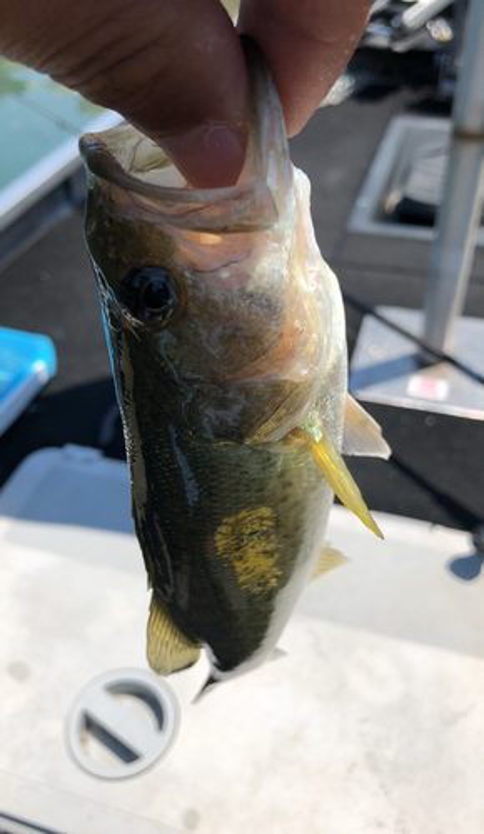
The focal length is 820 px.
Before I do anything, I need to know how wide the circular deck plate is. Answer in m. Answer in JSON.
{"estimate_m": 0.095}
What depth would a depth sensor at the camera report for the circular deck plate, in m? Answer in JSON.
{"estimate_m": 0.643}
